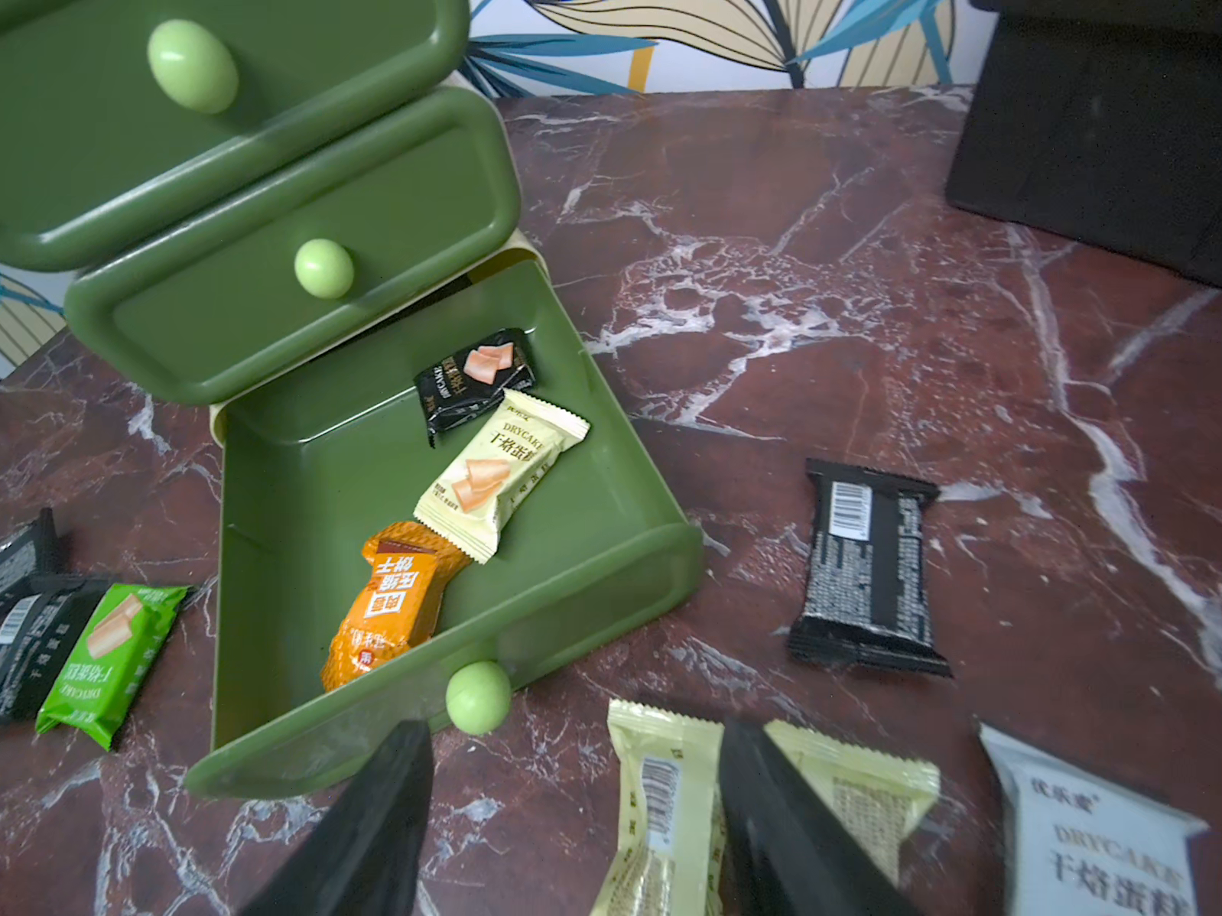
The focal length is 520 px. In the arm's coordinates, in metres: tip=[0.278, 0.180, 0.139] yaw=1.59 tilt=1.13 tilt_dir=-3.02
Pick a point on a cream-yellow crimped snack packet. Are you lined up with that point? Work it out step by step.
Cream-yellow crimped snack packet: at (659, 800)
Going straight down, the gripper lands at: (639, 809)
Error right in the image ≈ 0.007 m
Error up in the image ≈ 0.002 m
Image right, in the arm's axes = (cos(yaw), sin(yaw)) = (cos(1.59), sin(1.59)) = (-0.019, 1.000)
Image up, in the arm's axes = (-sin(yaw), cos(yaw)) = (-1.000, -0.019)
Move = error right × image right + error up × image up = 0.007 × (-0.019, 1.000) + 0.002 × (-1.000, -0.019) = (-0.002, 0.007) m
Goal = tip + move = (0.278, 0.180) + (-0.002, 0.007) = (0.276, 0.187) m
Distance to move = √((-0.002)² + 0.007²) = 0.007 m
Lined up (within 0.02 m)? 0.007 < 0.02, so yes
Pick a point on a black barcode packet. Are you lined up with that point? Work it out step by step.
Black barcode packet: at (869, 571)
Going straight down, the gripper lands at: (639, 809)
Error right in the image ≈ 0.097 m
Error up in the image ≈ 0.074 m
Image right, in the arm's axes = (cos(yaw), sin(yaw)) = (cos(1.59), sin(1.59)) = (-0.019, 1.000)
Image up, in the arm's axes = (-sin(yaw), cos(yaw)) = (-1.000, -0.019)
Move = error right × image right + error up × image up = 0.097 × (-0.019, 1.000) + 0.074 × (-1.000, -0.019) = (-0.076, 0.096) m
Goal = tip + move = (0.278, 0.180) + (-0.076, 0.096) = (0.202, 0.276) m
Distance to move = √((-0.076)² + 0.096²) = 0.122 m
Lined up (within 0.02 m)? 0.122 ≥ 0.02, so no
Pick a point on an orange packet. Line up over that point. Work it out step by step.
Orange packet: at (388, 609)
Going straight down, the gripper lands at: (639, 809)
Error right in the image ≈ -0.107 m
Error up in the image ≈ 0.070 m
Image right, in the arm's axes = (cos(yaw), sin(yaw)) = (cos(1.59), sin(1.59)) = (-0.019, 1.000)
Image up, in the arm's axes = (-sin(yaw), cos(yaw)) = (-1.000, -0.019)
Move = error right × image right + error up × image up = -0.107 × (-0.019, 1.000) + 0.070 × (-1.000, -0.019) = (-0.068, -0.108) m
Goal = tip + move = (0.278, 0.180) + (-0.068, -0.108) = (0.210, 0.072) m
Distance to move = √((-0.068)² + (-0.108)²) = 0.128 m
Lined up to begin with (within 0.02 m)? 0.128 ≥ 0.02, so no
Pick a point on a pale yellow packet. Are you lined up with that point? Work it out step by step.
Pale yellow packet: at (498, 475)
Going straight down, the gripper lands at: (639, 809)
Error right in the image ≈ -0.062 m
Error up in the image ≈ 0.134 m
Image right, in the arm's axes = (cos(yaw), sin(yaw)) = (cos(1.59), sin(1.59)) = (-0.019, 1.000)
Image up, in the arm's axes = (-sin(yaw), cos(yaw)) = (-1.000, -0.019)
Move = error right × image right + error up × image up = -0.062 × (-0.019, 1.000) + 0.134 × (-1.000, -0.019) = (-0.133, -0.065) m
Goal = tip + move = (0.278, 0.180) + (-0.133, -0.065) = (0.145, 0.115) m
Distance to move = √((-0.133)² + (-0.065)²) = 0.148 m
Lined up (within 0.02 m)? 0.148 ≥ 0.02, so no
